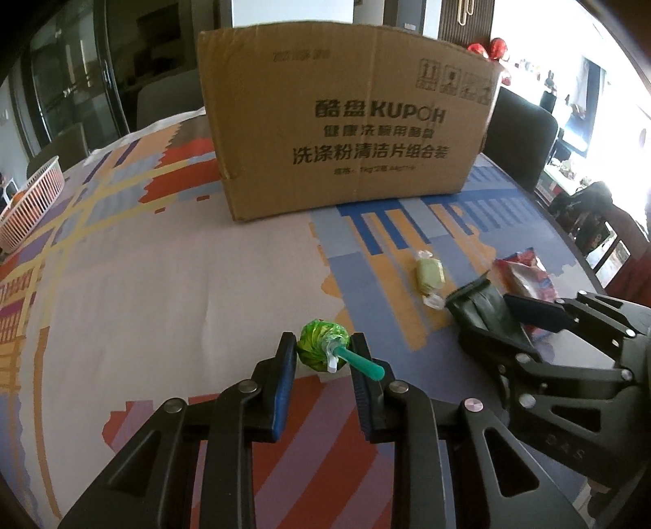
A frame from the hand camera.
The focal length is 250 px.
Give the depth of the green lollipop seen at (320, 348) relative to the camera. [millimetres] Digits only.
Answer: 103
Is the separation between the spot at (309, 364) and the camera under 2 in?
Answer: No.
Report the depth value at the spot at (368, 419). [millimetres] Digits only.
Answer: 68
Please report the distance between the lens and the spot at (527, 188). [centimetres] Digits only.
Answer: 47.3
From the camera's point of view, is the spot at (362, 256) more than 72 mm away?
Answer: Yes.
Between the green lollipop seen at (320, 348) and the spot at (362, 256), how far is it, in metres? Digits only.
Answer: 0.093
